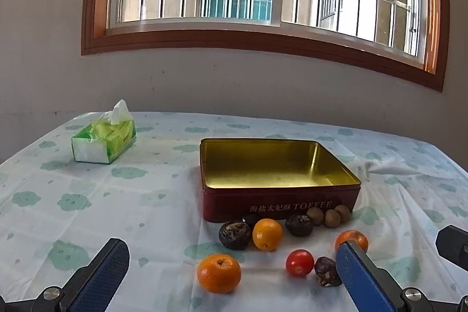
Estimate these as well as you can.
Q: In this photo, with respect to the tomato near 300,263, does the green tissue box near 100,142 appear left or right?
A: left
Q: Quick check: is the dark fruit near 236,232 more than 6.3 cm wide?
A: Nope
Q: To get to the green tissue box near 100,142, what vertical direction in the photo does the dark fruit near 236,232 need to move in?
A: up
